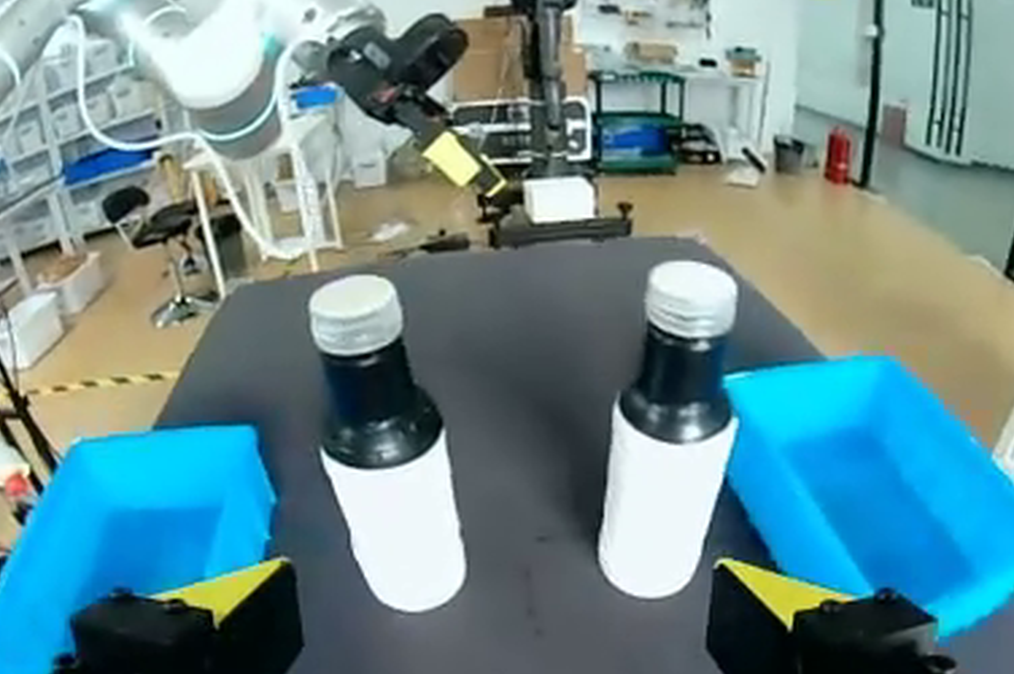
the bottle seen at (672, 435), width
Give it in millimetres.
59mm, roughly.
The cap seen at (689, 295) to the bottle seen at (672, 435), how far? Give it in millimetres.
That's roughly 67mm.
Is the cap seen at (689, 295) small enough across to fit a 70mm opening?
yes
